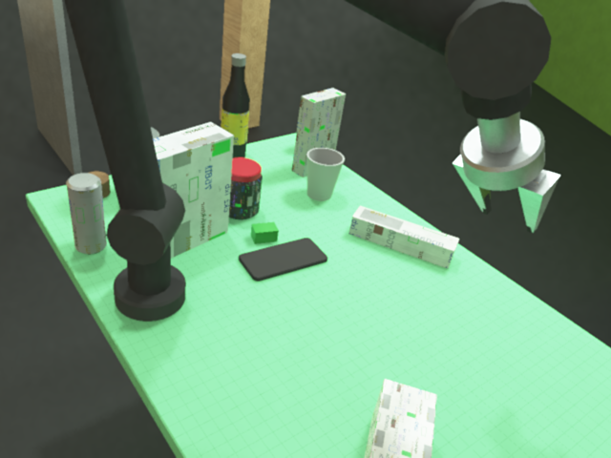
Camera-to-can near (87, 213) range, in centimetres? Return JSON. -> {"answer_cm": 88.0}
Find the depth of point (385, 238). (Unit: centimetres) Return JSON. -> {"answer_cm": 105.4}
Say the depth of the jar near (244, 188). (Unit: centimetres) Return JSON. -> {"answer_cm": 102.7}
